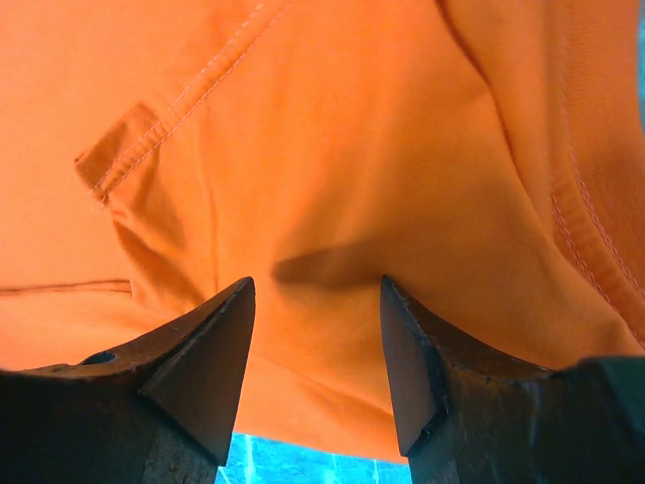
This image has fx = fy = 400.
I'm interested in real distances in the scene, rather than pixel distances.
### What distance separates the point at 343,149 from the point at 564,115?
My estimate is 6.9 cm.

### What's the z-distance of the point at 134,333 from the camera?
21.0 cm, roughly.

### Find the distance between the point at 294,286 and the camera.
That's 16.3 cm.

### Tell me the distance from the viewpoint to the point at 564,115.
11.3 cm or so.

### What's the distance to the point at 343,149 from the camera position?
14.1 cm from the camera.

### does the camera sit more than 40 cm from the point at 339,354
no

